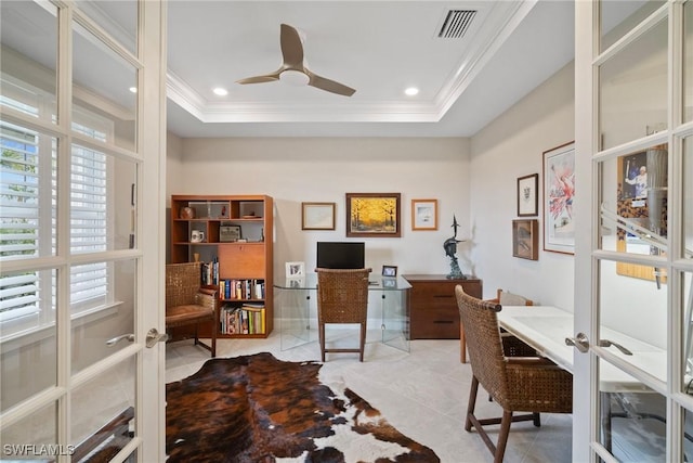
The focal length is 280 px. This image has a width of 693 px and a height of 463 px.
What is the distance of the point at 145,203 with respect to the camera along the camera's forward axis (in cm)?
98

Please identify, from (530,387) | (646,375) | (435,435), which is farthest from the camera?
(435,435)

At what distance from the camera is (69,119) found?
2.34ft

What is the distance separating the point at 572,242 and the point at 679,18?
1671 mm

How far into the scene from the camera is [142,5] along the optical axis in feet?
3.12

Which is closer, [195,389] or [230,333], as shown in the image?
[195,389]

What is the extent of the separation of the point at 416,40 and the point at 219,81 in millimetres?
1848

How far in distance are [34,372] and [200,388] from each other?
1.98m

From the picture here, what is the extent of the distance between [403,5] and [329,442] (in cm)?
276

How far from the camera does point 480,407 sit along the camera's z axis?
211 centimetres

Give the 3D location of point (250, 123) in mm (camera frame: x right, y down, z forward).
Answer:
(-1110, -1254, 3277)

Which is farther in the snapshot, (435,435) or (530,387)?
(435,435)

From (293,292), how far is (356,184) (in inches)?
65.6

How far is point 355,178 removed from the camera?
3824mm

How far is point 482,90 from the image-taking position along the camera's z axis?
2.52 meters

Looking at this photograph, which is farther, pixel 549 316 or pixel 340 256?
pixel 340 256

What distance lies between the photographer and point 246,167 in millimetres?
3811

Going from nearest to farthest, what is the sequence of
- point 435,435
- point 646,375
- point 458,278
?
point 646,375 < point 435,435 < point 458,278

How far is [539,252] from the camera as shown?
2428 millimetres

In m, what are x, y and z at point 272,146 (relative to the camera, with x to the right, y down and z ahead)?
(-1.00, -1.14, 3.81)

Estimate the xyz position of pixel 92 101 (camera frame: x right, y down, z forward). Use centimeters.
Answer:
(-73, -37, 81)

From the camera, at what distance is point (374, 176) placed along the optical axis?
3.82 metres

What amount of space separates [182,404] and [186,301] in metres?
1.30
